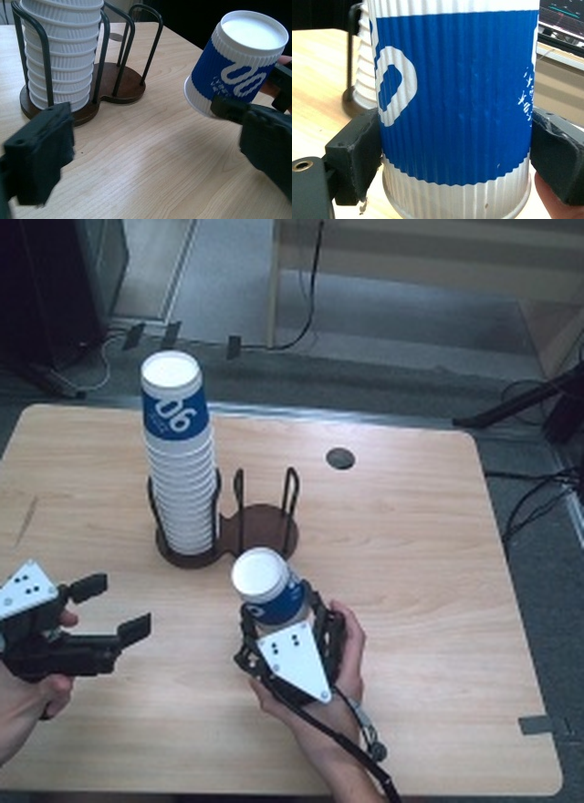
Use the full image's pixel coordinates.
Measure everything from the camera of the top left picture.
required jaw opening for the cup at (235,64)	6.2 cm
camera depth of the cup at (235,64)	17.3 cm
